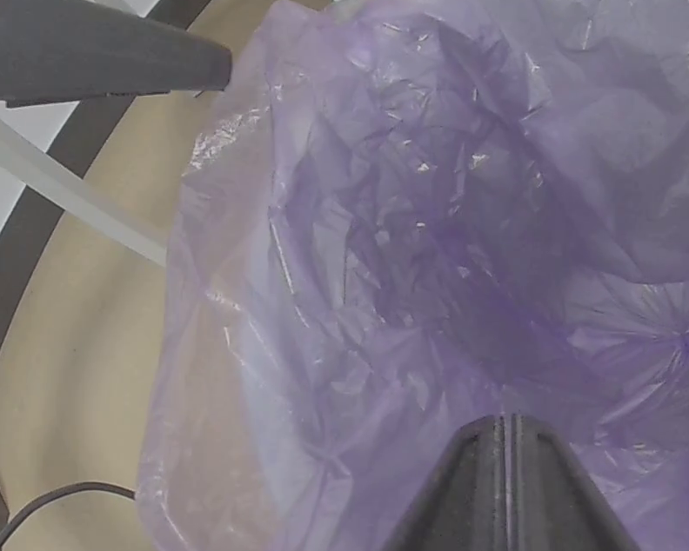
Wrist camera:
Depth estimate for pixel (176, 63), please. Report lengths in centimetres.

About 10.5 cm.

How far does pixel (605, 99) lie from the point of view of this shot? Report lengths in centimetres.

13.0 cm.

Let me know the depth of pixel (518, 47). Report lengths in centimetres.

That's 13.0 cm.

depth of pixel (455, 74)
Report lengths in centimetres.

Around 13.3 cm.

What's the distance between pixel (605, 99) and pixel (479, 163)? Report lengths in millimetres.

Around 52 mm.

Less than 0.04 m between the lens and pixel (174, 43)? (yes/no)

no

